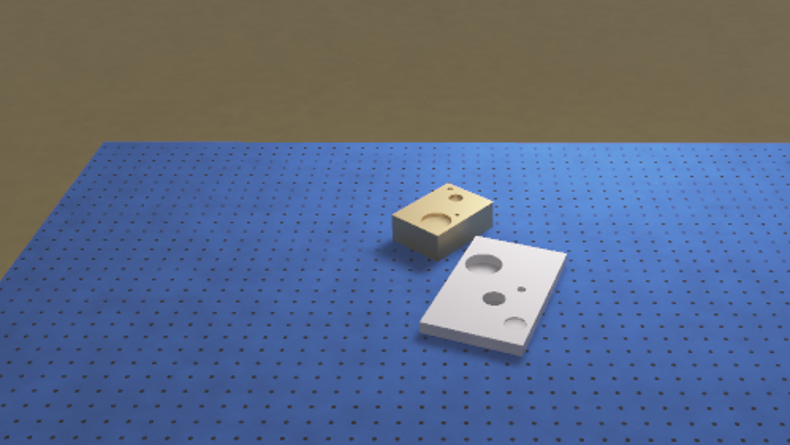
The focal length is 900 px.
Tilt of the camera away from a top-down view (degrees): 59
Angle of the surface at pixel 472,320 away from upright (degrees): 90
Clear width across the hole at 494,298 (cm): 3
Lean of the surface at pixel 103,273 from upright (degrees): 90
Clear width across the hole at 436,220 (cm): 4
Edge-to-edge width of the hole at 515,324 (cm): 3
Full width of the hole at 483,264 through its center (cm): 5
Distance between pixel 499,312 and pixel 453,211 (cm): 21
